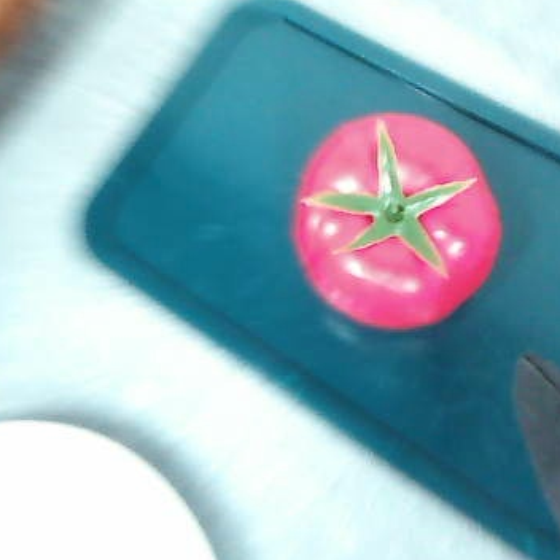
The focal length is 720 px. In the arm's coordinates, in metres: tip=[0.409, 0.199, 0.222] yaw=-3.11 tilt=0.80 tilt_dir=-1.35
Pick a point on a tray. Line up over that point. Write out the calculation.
Tray: at (191, 228)
Spot straight below the gripper: (335, 464)
Gap right in the picture: about -0.062 m
Gap up in the picture: about 0.101 m
Picture right, in the arm's axes = (cos(yaw), sin(yaw)) = (cos(-3.11), sin(-3.11)) = (-1.000, -0.032)
Picture up, in the arm's axes = (-sin(yaw), cos(yaw)) = (0.032, -1.000)
Move = gap right * picture right + gap up * picture up = -0.062 * (-1.000, -0.032) + 0.101 * (0.032, -1.000) = (0.065, -0.099) m
Goal = tip + move = (0.409, 0.199) + (0.065, -0.099) = (0.474, 0.100) m
Length of the move = sqrt(0.065^2 + (-0.099)^2) = 0.118 m
Lined up before the move (within 0.02 m)? 0.118 >= 0.02, so no
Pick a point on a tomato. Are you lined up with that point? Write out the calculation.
Tomato: at (396, 221)
Spot straight below the gripper: (335, 464)
Gap right in the picture: about 0.029 m
Gap up in the picture: about 0.074 m
Picture right, in the arm's axes = (cos(yaw), sin(yaw)) = (cos(-3.11), sin(-3.11)) = (-1.000, -0.032)
Picture up, in the arm's axes = (-sin(yaw), cos(yaw)) = (0.032, -1.000)
Move = gap right * picture right + gap up * picture up = 0.029 * (-1.000, -0.032) + 0.074 * (0.032, -1.000) = (-0.027, -0.075) m
Goal = tip + move = (0.409, 0.199) + (-0.027, -0.075) = (0.382, 0.124) m
Length of the move = sqrt((-0.027)^2 + (-0.075)^2) = 0.080 m
Lined up (within 0.02 m)? 0.080 >= 0.02, so no
